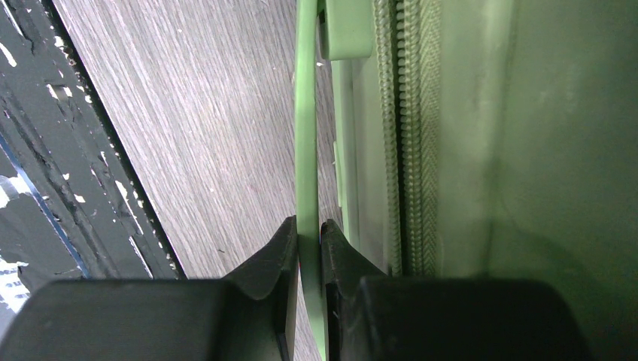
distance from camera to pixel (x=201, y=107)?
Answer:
19.2 centimetres
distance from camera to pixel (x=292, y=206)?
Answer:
22.2 centimetres
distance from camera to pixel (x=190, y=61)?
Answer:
18.2 centimetres
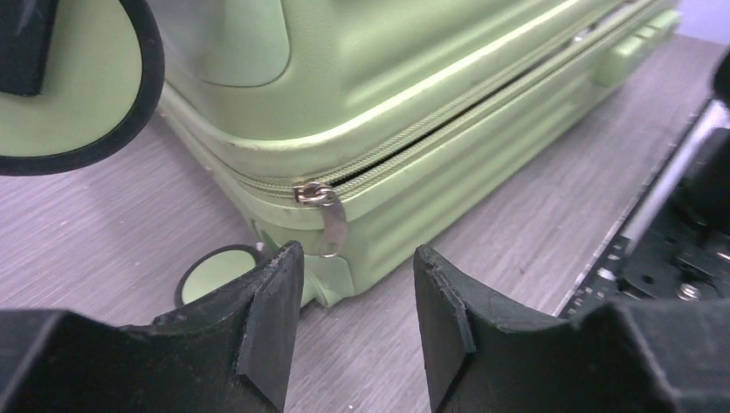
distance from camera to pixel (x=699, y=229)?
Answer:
25.6 centimetres
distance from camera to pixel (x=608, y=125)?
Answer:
34.9 centimetres
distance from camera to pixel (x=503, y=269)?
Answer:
26.0 centimetres
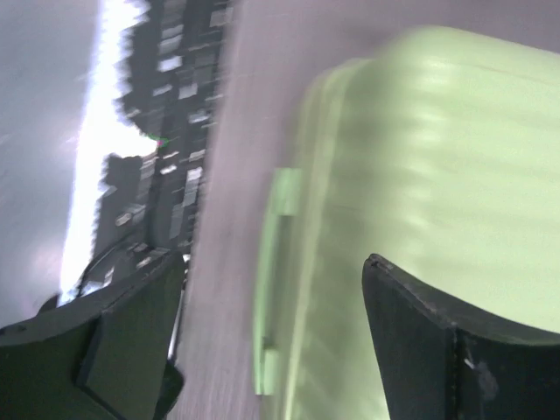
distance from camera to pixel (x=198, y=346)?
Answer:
44.5 centimetres
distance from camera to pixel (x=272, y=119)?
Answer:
44.4 centimetres
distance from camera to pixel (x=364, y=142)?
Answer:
23.8 centimetres
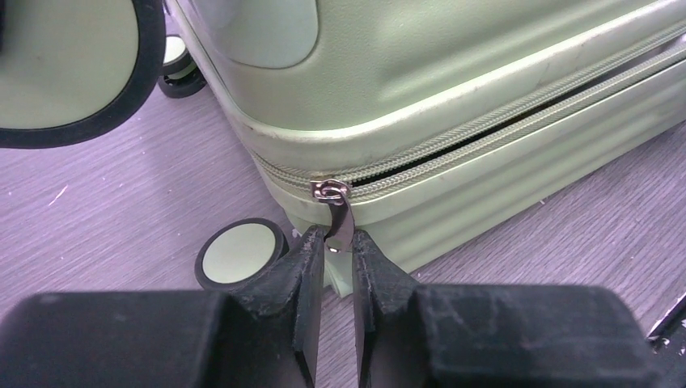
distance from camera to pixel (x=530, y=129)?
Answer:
14.4 centimetres
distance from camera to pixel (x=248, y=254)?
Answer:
20.4 centimetres
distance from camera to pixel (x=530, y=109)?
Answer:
14.2 centimetres
